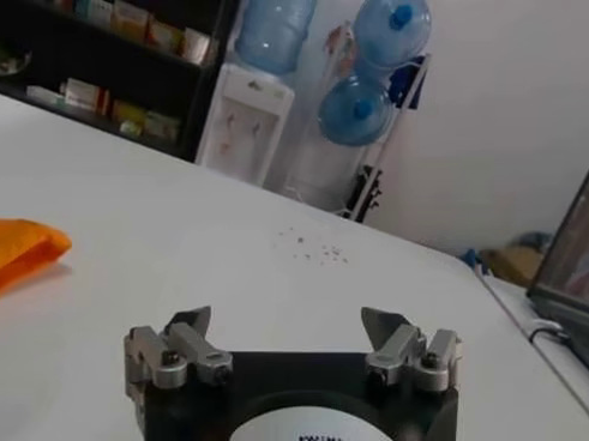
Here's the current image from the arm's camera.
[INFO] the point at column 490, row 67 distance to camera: 185 centimetres
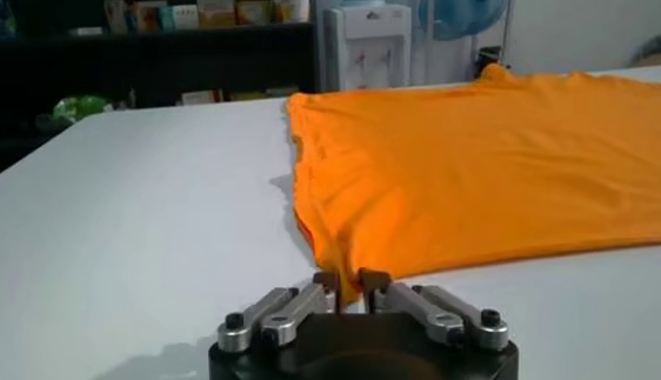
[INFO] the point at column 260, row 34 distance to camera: 172 centimetres
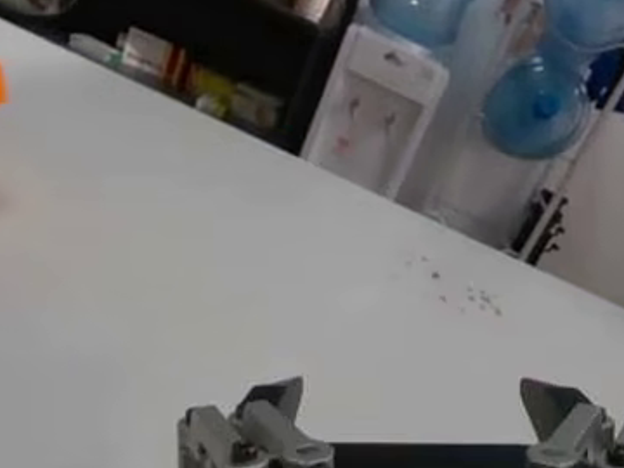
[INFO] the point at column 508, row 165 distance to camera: 191 centimetres
